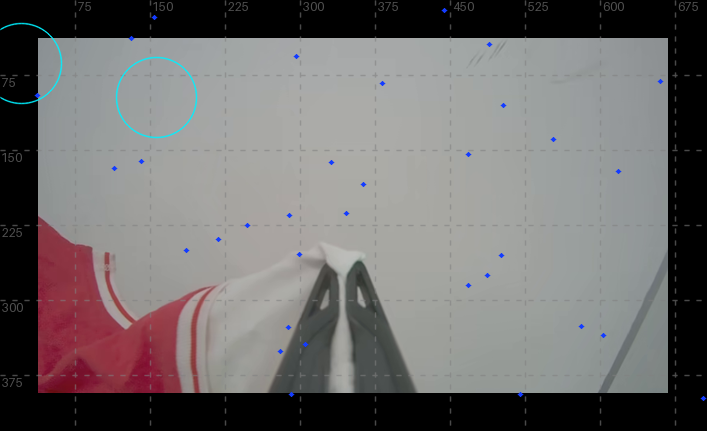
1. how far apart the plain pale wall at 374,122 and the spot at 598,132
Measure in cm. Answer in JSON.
{"value_cm": 25.0}
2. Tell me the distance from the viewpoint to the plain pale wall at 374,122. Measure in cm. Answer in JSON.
{"value_cm": 35.6}
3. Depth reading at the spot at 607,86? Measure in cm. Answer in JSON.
{"value_cm": 33.8}
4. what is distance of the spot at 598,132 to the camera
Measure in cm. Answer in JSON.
{"value_cm": 34.5}
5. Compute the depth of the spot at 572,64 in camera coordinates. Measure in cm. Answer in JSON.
{"value_cm": 33.7}
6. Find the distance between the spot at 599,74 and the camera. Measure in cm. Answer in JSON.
{"value_cm": 33.7}
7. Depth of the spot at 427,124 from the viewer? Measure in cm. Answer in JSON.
{"value_cm": 35.3}
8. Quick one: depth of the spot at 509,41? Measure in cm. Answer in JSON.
{"value_cm": 33.9}
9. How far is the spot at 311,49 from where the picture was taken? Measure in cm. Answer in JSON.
{"value_cm": 35.3}
